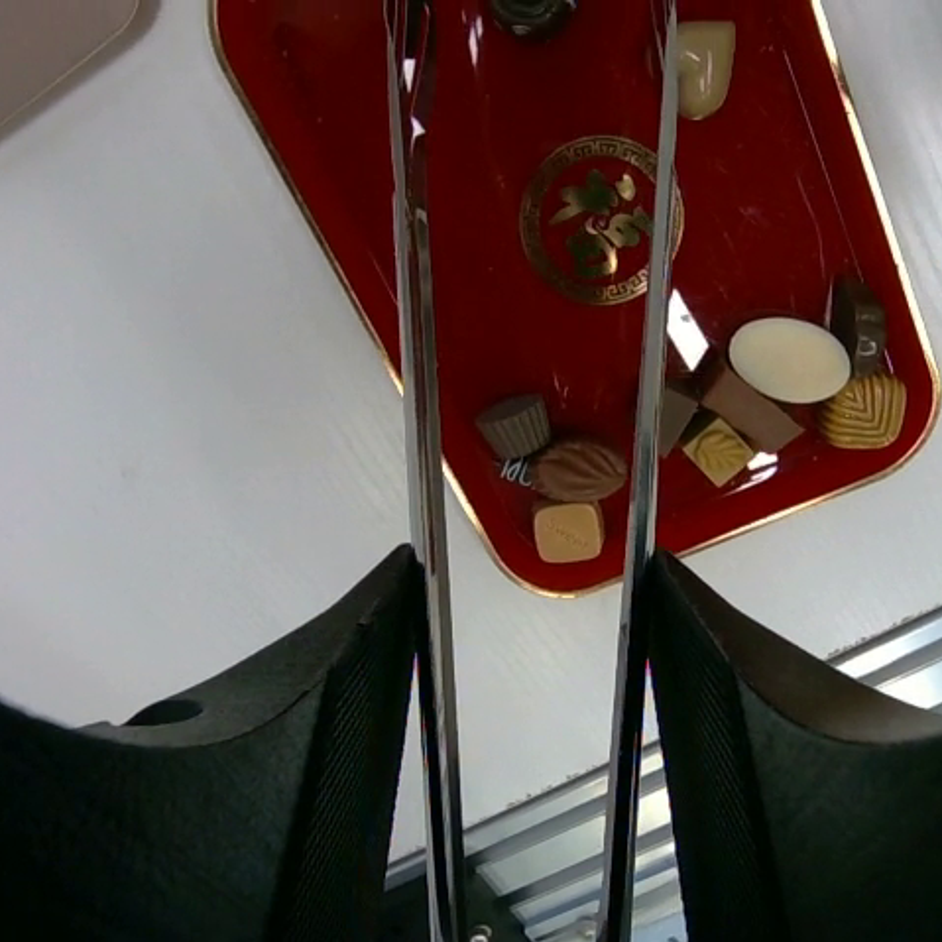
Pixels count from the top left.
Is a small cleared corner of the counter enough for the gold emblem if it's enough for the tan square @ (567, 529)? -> no
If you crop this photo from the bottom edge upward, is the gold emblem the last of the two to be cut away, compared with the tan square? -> yes
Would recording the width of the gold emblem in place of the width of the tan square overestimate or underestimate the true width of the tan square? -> overestimate
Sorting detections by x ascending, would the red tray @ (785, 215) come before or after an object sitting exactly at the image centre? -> after
